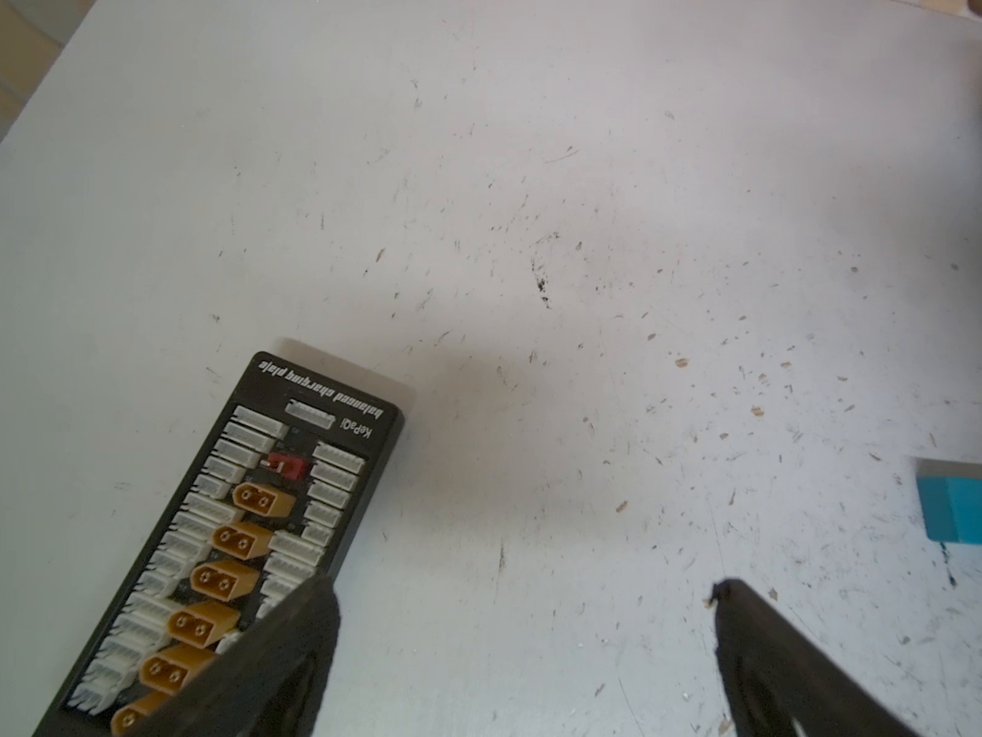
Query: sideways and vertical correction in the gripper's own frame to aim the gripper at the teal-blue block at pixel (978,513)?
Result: To line the gripper up with the teal-blue block at pixel (978,513) in its own frame, it should move 22.1 cm right and 6.3 cm down.
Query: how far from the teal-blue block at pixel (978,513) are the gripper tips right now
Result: The teal-blue block at pixel (978,513) is 24.5 cm away.
